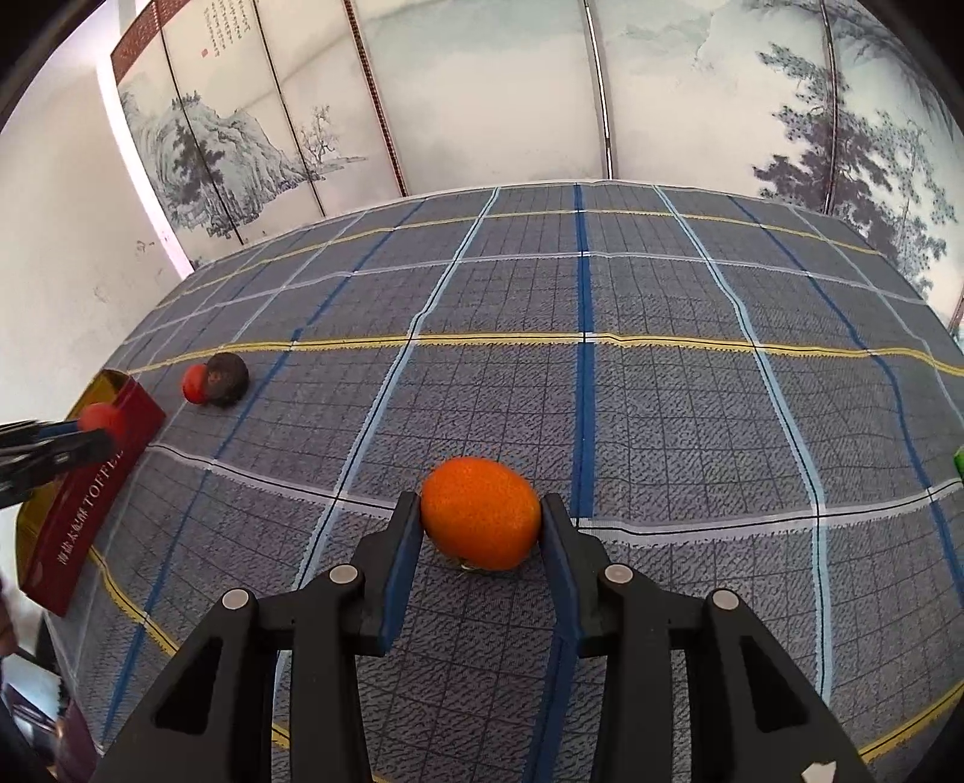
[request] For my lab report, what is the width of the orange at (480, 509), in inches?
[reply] 1.4
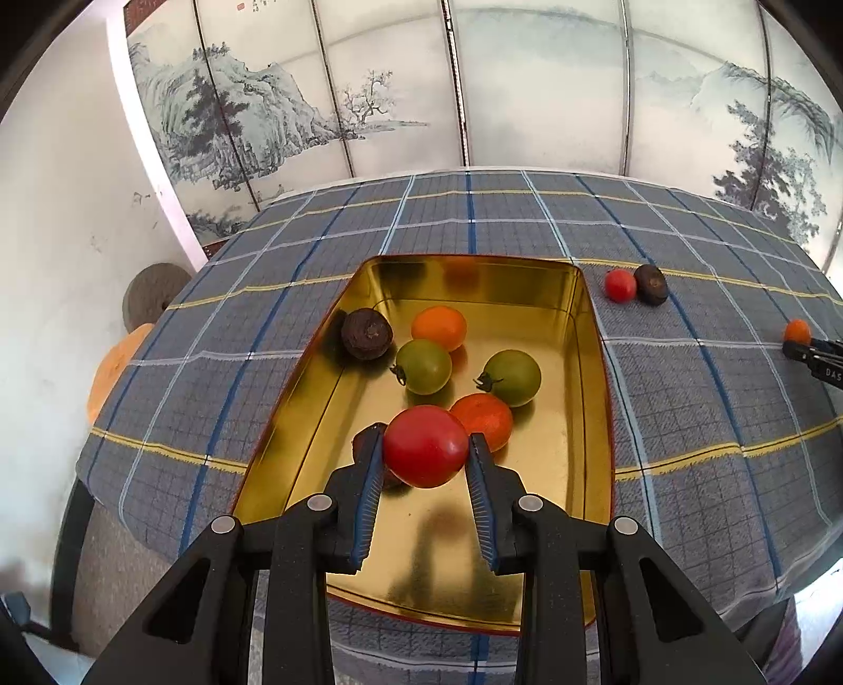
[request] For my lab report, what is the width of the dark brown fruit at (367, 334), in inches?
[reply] 1.5
